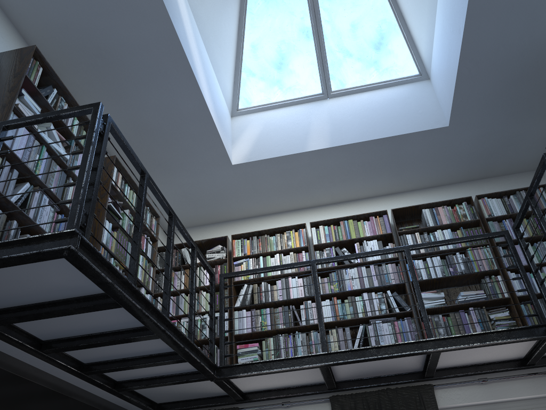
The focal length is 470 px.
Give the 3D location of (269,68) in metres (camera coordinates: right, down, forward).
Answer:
(-0.04, -1.28, 5.16)

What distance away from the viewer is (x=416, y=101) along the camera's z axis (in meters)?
4.98

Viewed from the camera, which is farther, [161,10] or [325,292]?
[325,292]

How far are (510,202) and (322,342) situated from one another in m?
2.63

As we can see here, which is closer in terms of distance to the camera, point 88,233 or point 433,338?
point 88,233

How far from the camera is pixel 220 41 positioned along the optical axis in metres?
4.75

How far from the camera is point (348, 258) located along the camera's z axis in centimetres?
421

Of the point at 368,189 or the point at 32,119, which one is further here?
the point at 368,189

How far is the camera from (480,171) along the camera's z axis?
5.36 metres

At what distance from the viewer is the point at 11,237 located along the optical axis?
8.80ft

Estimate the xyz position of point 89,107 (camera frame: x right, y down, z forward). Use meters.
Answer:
(-1.00, -0.43, 2.58)

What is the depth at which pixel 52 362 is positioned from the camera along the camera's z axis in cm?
321

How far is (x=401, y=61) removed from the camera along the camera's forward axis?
5087 mm

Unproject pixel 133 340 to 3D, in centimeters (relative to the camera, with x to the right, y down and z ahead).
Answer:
(-89, 98, 301)

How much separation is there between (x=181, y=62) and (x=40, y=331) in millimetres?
2234

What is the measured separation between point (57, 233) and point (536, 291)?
4.16 m

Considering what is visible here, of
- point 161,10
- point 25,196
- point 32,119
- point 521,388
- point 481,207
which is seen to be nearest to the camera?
point 32,119

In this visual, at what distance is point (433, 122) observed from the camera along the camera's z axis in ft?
15.6

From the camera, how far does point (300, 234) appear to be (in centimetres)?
522

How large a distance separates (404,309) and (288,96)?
101 inches

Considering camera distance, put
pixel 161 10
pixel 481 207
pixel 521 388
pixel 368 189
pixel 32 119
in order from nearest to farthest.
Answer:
pixel 32 119
pixel 161 10
pixel 521 388
pixel 481 207
pixel 368 189

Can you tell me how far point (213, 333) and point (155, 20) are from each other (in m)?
2.54

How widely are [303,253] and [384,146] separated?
4.64 ft
